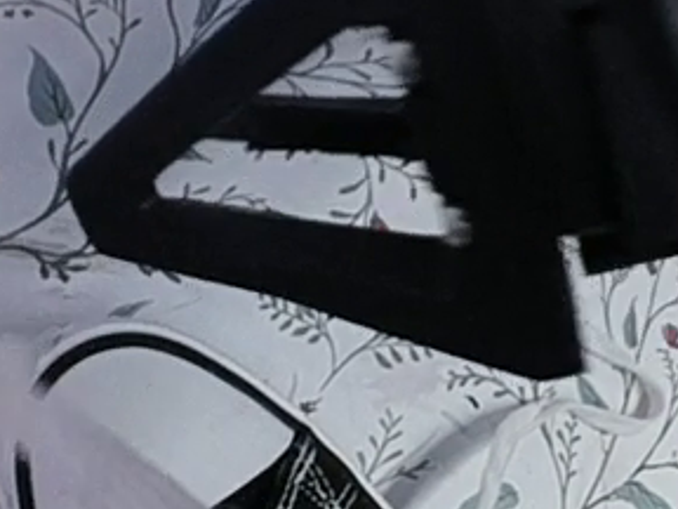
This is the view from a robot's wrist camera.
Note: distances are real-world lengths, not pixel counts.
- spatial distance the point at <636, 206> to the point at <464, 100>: 2.3 cm
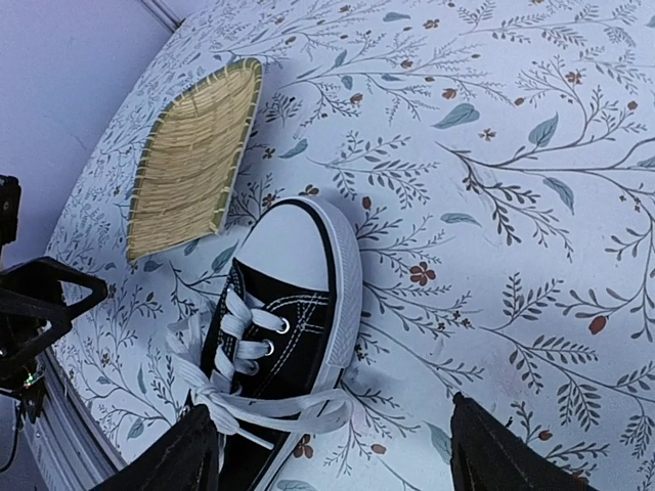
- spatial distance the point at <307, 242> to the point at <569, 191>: 15.3 cm
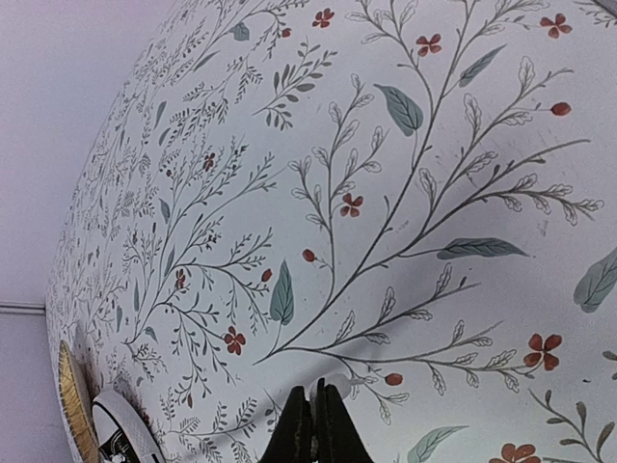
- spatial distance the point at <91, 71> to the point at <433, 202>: 52.1 cm
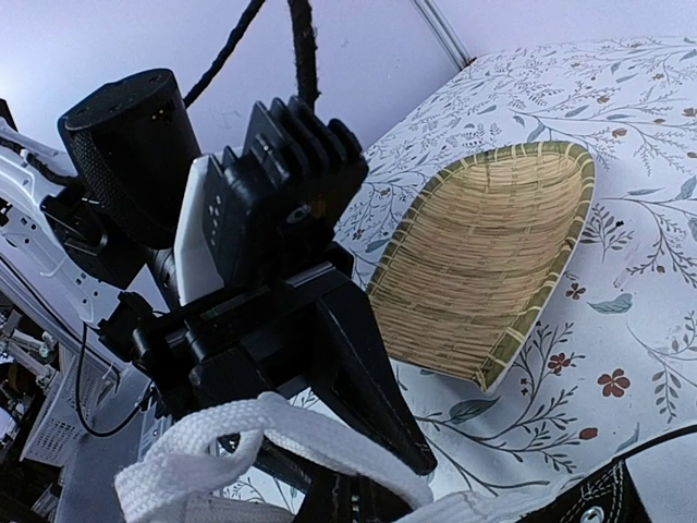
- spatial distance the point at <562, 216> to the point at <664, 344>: 11.3 cm
